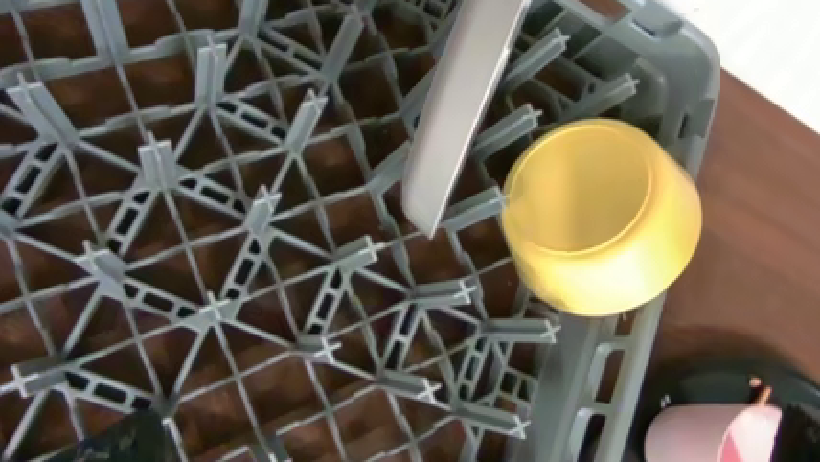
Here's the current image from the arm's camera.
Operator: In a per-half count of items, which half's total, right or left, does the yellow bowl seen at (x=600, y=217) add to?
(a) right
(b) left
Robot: (a)
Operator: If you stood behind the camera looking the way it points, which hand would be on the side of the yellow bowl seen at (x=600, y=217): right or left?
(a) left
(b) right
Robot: (b)
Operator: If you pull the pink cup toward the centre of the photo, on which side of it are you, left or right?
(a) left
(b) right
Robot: (a)
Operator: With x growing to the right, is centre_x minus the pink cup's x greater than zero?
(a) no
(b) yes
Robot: (a)
